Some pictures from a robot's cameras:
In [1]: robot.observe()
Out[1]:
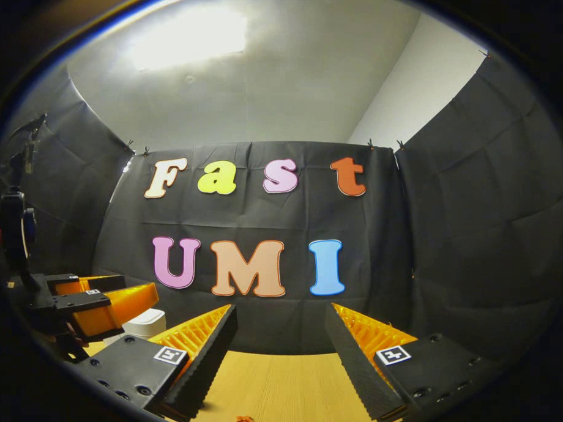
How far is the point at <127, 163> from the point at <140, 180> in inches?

17.4 in

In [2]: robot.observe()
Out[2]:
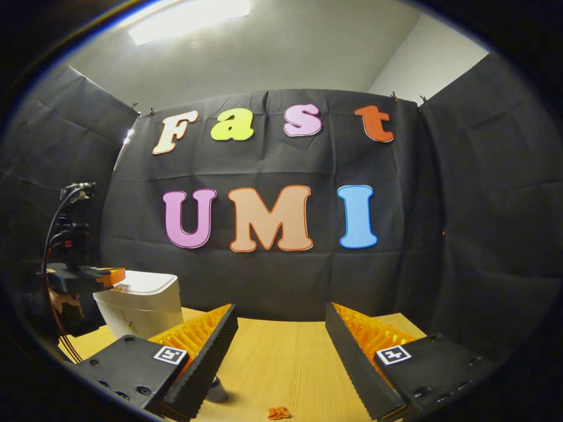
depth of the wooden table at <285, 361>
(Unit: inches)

16.1 in

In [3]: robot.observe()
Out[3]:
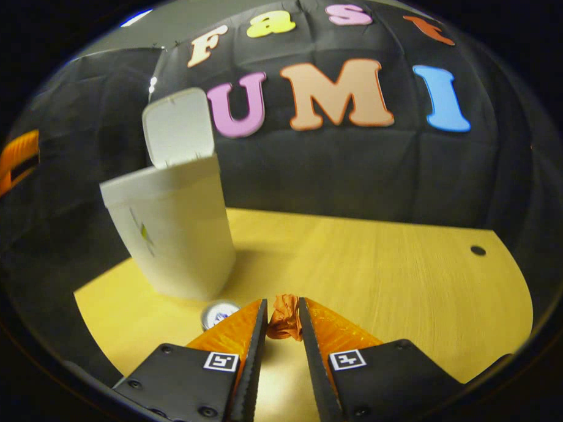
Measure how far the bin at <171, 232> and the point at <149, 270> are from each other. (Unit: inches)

5.4 in

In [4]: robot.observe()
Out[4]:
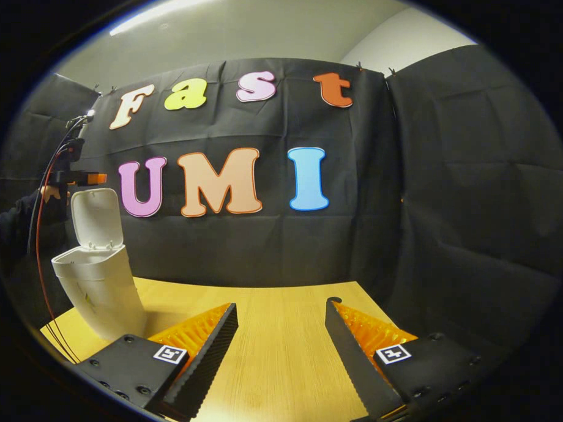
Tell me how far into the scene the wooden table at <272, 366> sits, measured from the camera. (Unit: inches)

12.0 in

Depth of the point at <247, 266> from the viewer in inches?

31.1 in

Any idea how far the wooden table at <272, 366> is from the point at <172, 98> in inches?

50.4 in

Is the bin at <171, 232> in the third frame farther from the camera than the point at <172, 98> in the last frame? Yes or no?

no

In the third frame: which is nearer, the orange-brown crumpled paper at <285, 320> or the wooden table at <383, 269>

the orange-brown crumpled paper

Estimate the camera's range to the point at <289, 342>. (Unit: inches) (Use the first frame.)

27.5 in

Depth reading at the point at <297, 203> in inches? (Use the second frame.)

31.9 in

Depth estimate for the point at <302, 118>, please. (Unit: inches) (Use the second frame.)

36.9 in

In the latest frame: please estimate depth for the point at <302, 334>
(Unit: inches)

17.1 in

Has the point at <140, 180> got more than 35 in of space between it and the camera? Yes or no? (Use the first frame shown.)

yes

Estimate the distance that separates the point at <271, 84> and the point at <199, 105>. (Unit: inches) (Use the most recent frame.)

14.1 in

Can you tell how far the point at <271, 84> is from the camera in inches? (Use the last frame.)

31.9 in

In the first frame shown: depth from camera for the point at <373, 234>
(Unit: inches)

34.7 in

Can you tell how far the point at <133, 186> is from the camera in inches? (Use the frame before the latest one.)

8.8 in

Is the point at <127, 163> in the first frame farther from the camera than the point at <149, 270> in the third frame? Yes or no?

yes

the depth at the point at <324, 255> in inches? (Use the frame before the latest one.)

18.0 in

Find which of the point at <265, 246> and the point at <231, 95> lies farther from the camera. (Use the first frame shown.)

the point at <231, 95>

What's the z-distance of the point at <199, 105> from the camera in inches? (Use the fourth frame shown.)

31.0 in

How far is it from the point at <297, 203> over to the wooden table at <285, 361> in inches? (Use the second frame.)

25.3 in

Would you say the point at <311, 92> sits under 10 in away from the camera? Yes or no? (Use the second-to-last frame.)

no

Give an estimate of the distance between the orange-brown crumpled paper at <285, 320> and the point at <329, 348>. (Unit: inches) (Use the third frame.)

2.0 in

